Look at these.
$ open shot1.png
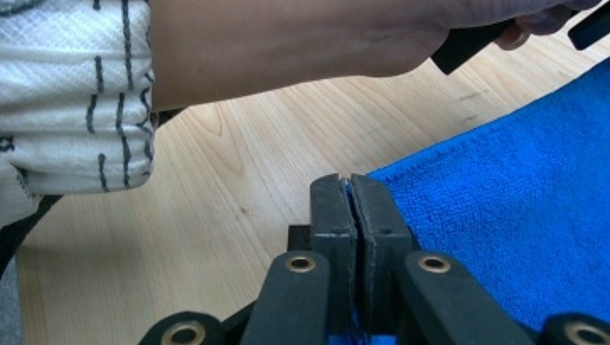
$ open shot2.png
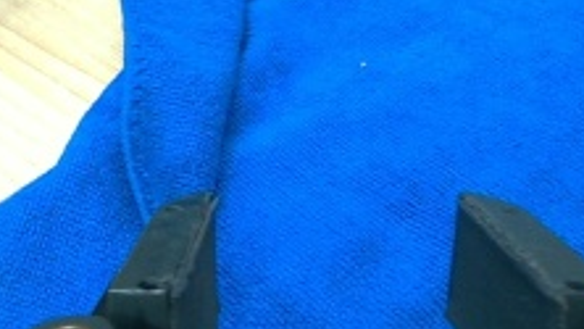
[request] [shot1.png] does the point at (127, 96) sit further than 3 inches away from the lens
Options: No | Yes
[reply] Yes
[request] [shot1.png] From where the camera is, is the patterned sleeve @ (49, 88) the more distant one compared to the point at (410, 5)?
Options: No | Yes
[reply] No
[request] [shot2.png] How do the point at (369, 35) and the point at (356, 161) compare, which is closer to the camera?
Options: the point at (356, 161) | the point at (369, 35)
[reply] the point at (356, 161)
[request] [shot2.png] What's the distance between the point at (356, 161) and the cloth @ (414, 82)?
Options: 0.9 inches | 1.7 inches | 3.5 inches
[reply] 1.7 inches
